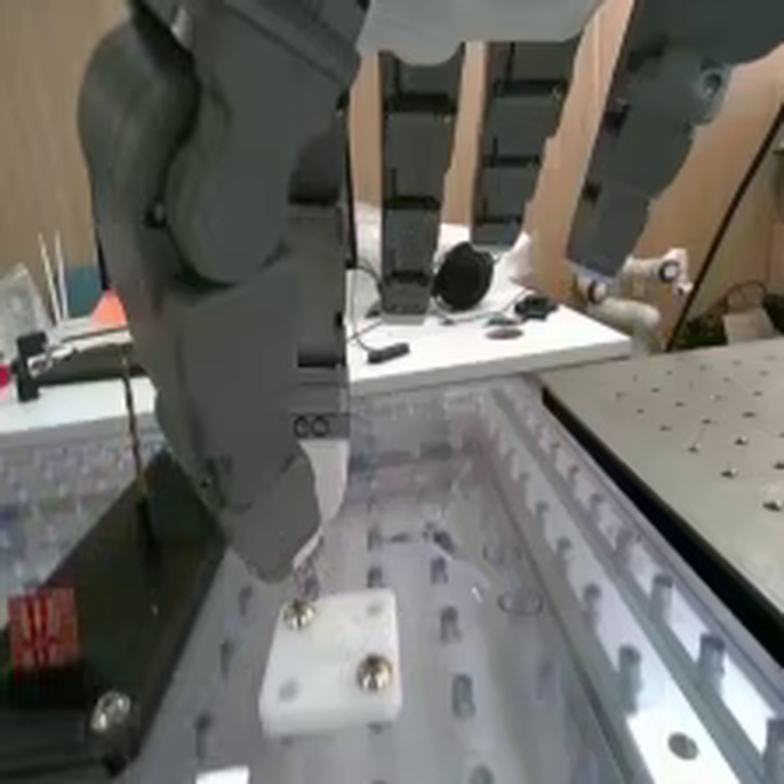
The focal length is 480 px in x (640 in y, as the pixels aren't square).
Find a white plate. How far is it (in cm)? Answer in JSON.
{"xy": [316, 698], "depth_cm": 19.0}
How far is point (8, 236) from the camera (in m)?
2.517
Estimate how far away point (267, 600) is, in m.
0.252
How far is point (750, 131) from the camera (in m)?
2.585
